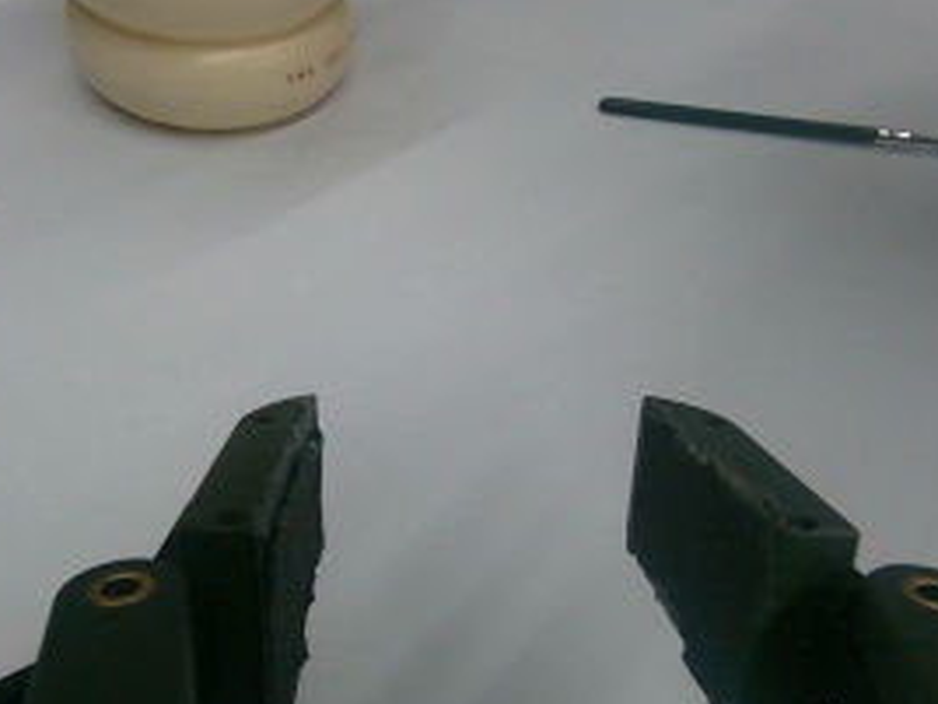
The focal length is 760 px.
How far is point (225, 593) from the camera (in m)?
0.073
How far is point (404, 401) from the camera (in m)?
0.208
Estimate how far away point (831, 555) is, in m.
0.070
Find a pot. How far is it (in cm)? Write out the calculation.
Pixel: (204, 57)
Edge pixels: (75, 61), (348, 61)
Size in the image = 348 - 75 = 273 px
Physical size ≈ 9.3 cm
Distance = focal length * physical size / size in the image = 760 * 9.3 / 273 = 25.9 cm
